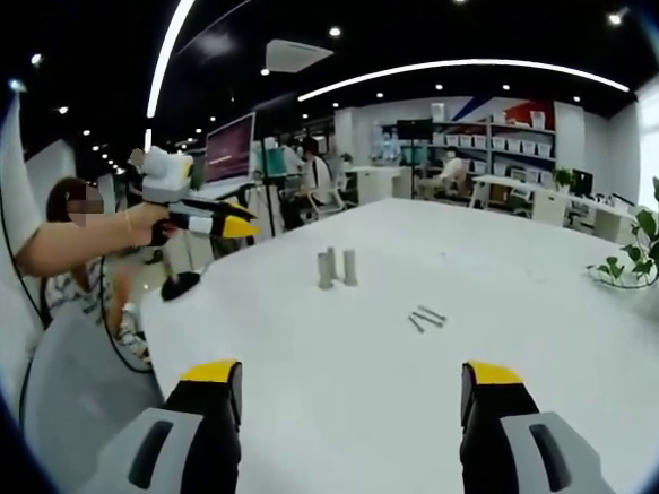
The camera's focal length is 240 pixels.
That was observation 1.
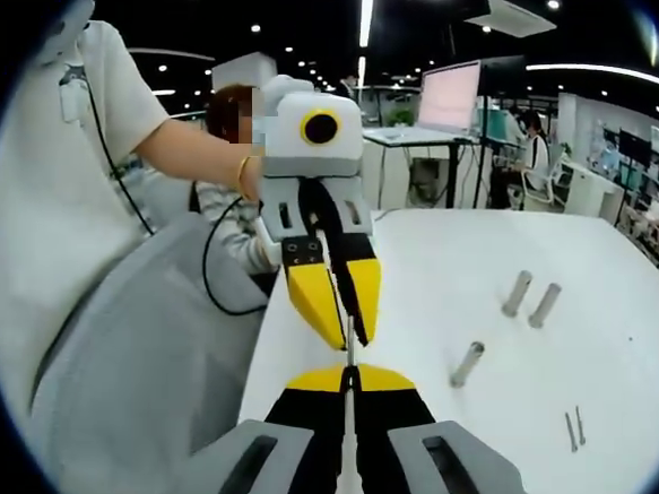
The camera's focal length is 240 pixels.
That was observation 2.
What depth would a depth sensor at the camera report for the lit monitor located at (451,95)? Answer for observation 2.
About 21.6 inches
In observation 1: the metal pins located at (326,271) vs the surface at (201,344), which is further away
The metal pins located at (326,271)
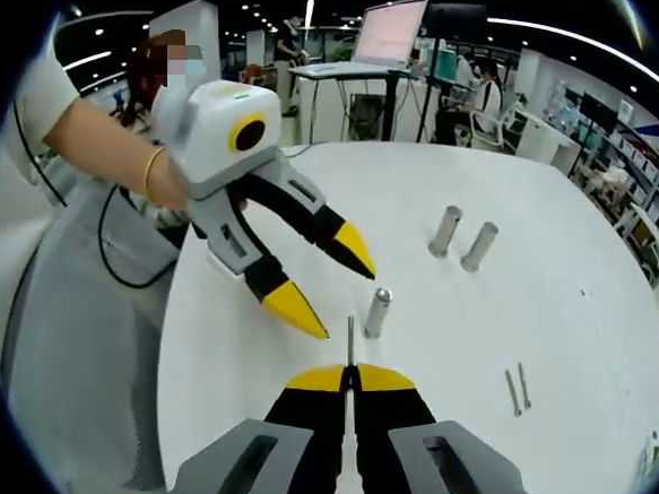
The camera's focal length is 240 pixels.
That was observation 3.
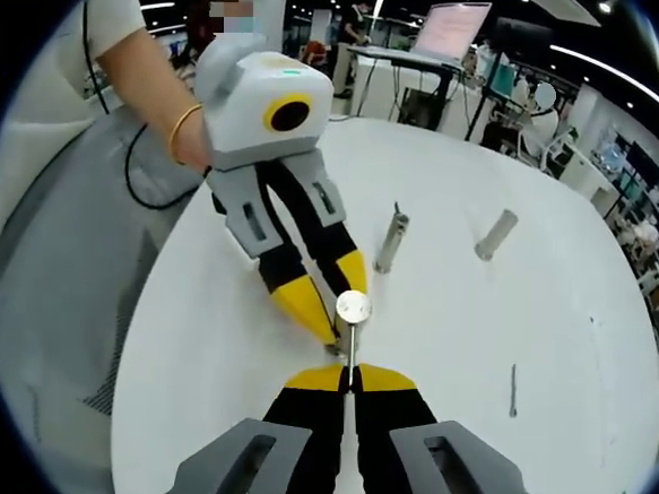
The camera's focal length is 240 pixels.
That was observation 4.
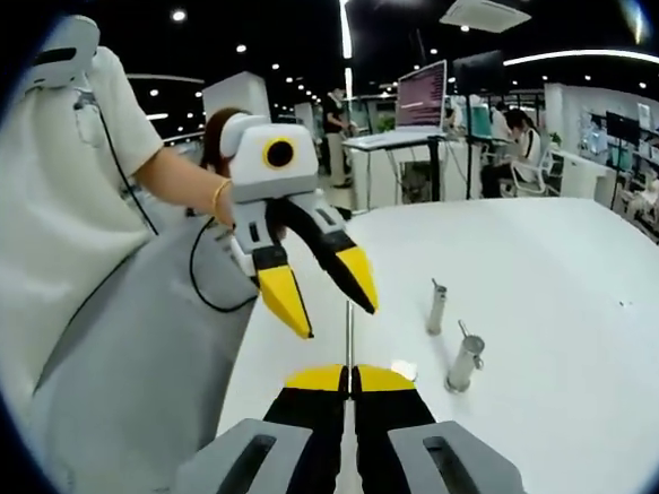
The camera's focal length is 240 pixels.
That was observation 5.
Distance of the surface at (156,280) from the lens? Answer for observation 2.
About 8.3 inches
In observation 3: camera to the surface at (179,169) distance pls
About 5.1 inches
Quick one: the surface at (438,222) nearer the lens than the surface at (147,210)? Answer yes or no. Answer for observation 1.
No
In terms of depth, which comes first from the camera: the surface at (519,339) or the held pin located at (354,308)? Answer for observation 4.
The held pin located at (354,308)
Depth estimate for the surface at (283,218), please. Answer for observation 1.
About 97.8 inches
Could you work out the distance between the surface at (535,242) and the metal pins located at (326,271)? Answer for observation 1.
About 25.3 inches
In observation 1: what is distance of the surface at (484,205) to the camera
About 150.0 inches
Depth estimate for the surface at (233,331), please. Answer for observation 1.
About 12.9 inches
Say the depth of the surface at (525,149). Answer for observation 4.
About 56.5 inches
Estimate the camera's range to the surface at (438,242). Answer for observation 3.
About 10.3 inches
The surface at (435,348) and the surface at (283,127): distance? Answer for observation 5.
About 10.1 inches
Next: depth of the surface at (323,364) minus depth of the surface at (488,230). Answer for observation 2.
About -8.3 inches
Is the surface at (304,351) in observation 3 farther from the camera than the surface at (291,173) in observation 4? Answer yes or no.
Yes
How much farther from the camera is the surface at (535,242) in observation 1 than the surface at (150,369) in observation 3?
12.8 inches
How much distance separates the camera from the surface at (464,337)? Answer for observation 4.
About 6.9 inches
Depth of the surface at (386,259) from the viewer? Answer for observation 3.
About 10.5 inches
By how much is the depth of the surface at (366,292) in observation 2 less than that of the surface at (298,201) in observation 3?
2.1 inches
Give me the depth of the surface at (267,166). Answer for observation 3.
About 6.9 inches
